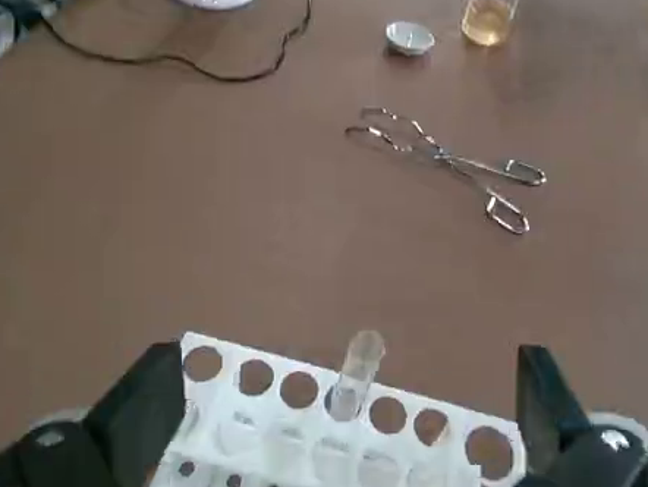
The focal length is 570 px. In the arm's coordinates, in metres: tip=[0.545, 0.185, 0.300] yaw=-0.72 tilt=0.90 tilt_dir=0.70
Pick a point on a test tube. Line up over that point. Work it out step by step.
Test tube: pixel (355, 365)
Where the gripper would land: below the picture
Offset right in the picture ≈ 0.018 m
Offset up in the picture ≈ 0.065 m
Picture right, in the arm's axes = (cos(yaw), sin(yaw)) = (cos(-0.72), sin(-0.72)) = (0.752, -0.659)
Picture up, in the arm's axes = (-sin(yaw), cos(yaw)) = (0.659, 0.752)
Move = offset right * picture right + offset up * picture up = 0.018 * (0.752, -0.659) + 0.065 * (0.659, 0.752) = (0.056, 0.037) m
Goal = tip + move = (0.545, 0.185) + (0.056, 0.037) = (0.601, 0.222) m
Distance to move = sqrt(0.056^2 + 0.037^2) = 0.067 m
Lined up before the move (within 0.02 m)? 0.067 >= 0.02, so no
